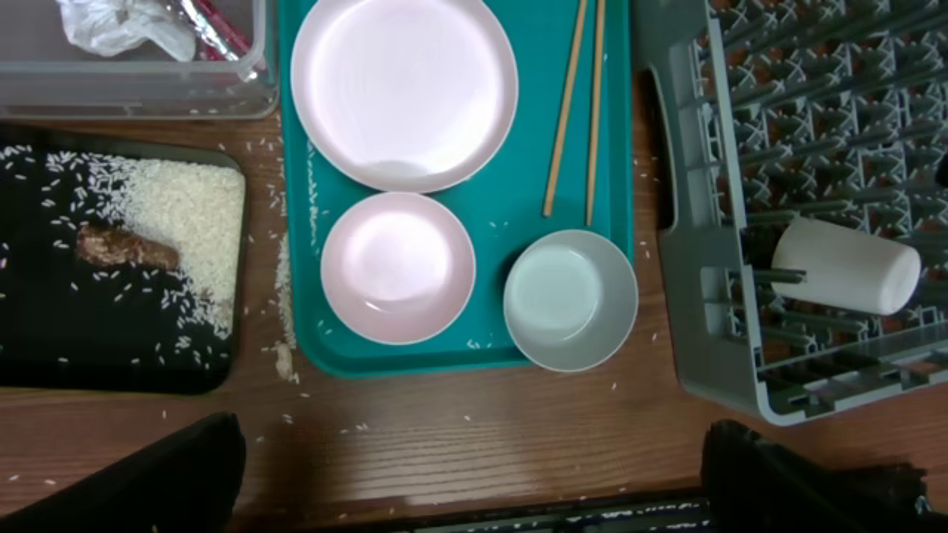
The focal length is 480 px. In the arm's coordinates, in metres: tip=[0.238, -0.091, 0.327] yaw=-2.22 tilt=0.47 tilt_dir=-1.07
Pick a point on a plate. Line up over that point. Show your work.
Plate: at (403, 71)
Where the gripper would land: (397, 294)
Offset right in the image ≈ 0.005 m
Offset up in the image ≈ 0.190 m
Image right, in the arm's axes = (cos(yaw), sin(yaw)) = (cos(-2.22), sin(-2.22)) = (-0.605, -0.797)
Image up, in the arm's axes = (-sin(yaw), cos(yaw)) = (0.797, -0.605)
Move = offset right × image right + offset up × image up = 0.005 × (-0.605, -0.797) + 0.190 × (0.797, -0.605) = (0.148, -0.119) m
Goal = tip + move = (0.238, -0.091) + (0.148, -0.119) = (0.386, -0.210) m
Distance to move = √(0.148² + (-0.119)²) = 0.190 m
Already lined up (within 0.02 m)? 0.190 ≥ 0.02, so no
